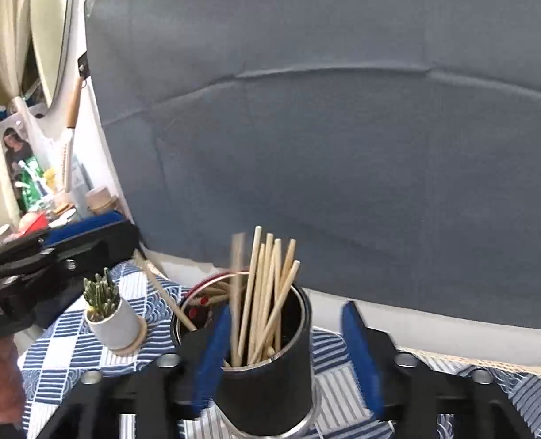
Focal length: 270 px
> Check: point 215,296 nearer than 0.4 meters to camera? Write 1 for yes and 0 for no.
1
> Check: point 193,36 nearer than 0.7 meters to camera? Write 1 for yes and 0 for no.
1
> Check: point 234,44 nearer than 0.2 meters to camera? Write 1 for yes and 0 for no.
0
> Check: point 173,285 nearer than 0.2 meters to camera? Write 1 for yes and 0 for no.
0
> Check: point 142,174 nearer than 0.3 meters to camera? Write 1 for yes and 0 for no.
0
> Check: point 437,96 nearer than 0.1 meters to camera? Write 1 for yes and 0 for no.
0
